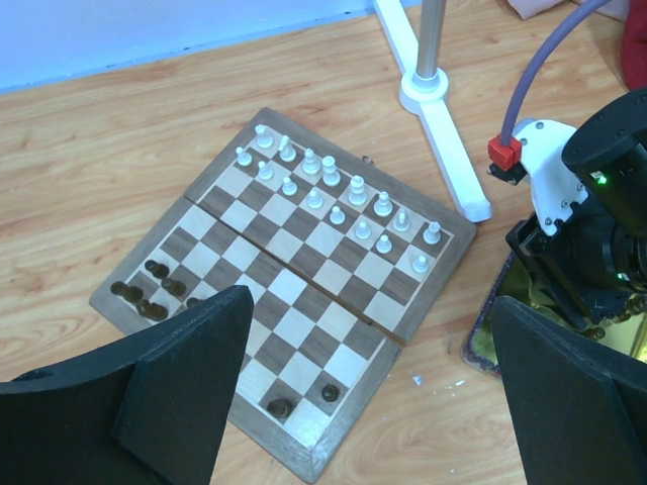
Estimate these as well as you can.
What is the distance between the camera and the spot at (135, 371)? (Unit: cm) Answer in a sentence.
The distance from the camera to the spot at (135, 371) is 8.3 centimeters.
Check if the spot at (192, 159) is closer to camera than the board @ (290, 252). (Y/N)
N
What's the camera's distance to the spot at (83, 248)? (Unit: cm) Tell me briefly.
The scene depth at the spot at (83, 248) is 51.5 centimeters.
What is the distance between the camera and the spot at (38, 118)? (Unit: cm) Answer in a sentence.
From where the picture was taken, the spot at (38, 118) is about 59.1 centimeters away.
